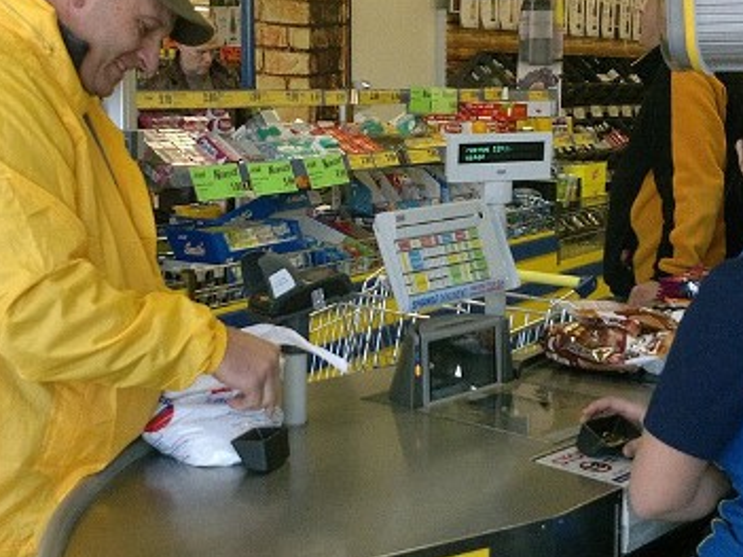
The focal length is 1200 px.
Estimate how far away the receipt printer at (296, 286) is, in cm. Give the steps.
Edges: (241, 275), (352, 292)
Actual span ≈ 21.4 cm
Apparent span = sqrt((352 - 241)^2 + (292 - 275)^2) = 112 px
Depth = focal length * actual span / apparent span = 1200 * 21.4 / 112 = 229.3 cm
